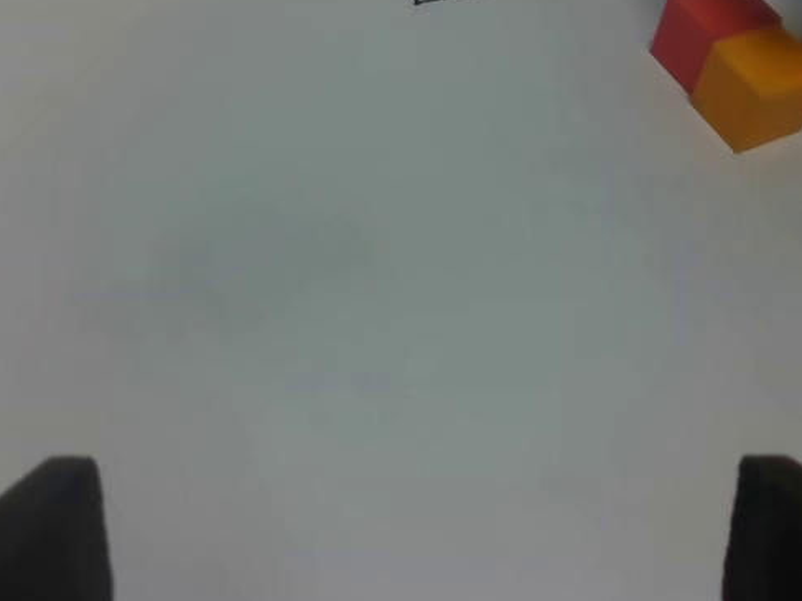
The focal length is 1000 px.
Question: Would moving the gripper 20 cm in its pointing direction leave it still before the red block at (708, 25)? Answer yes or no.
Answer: yes

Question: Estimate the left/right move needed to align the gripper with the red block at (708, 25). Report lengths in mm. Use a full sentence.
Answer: Measured left/right from the fingertips, the red block at (708, 25) sits 145 mm to the right.

